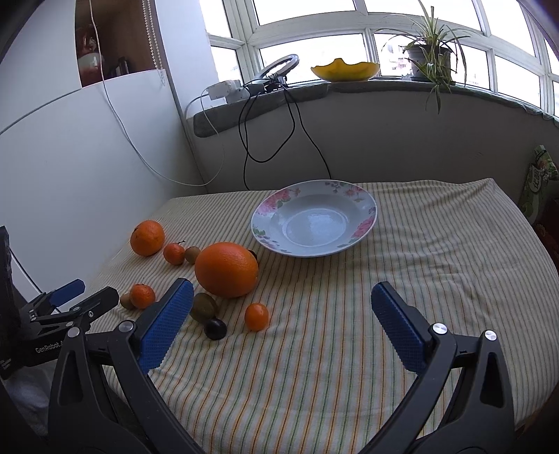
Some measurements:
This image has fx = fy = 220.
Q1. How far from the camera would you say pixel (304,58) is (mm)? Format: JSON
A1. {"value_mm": 1005}

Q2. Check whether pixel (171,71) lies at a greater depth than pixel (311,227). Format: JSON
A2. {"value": true}

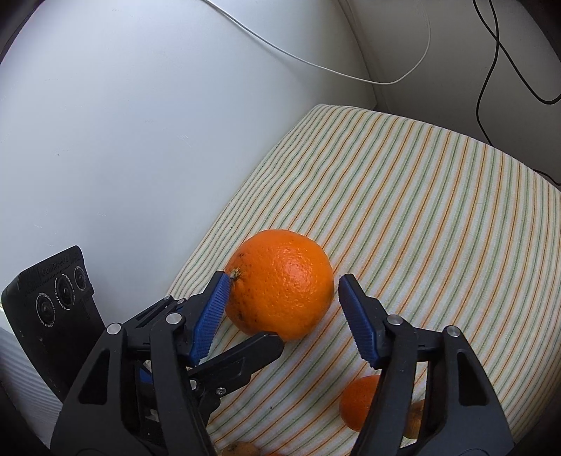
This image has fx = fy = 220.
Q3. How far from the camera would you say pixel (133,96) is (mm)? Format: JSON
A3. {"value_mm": 124}

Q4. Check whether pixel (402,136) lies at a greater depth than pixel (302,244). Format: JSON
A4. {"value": true}

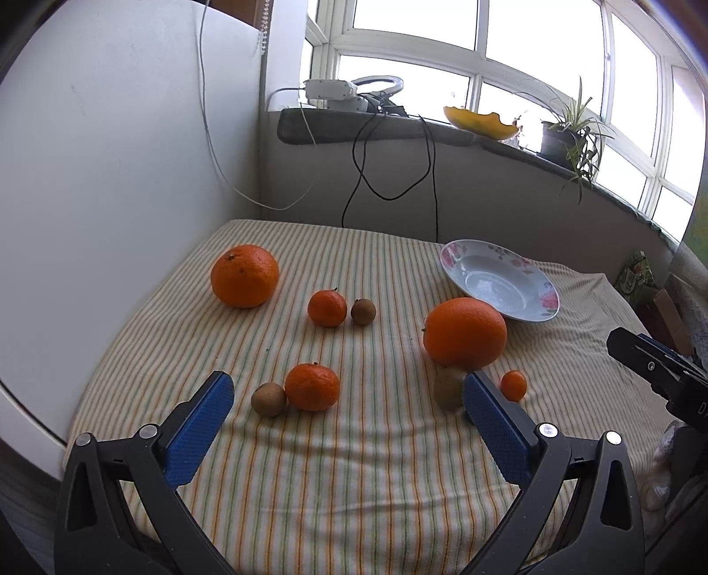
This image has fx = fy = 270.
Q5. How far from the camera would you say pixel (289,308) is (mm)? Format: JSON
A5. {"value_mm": 280}

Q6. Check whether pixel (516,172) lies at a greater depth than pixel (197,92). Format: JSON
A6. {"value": true}

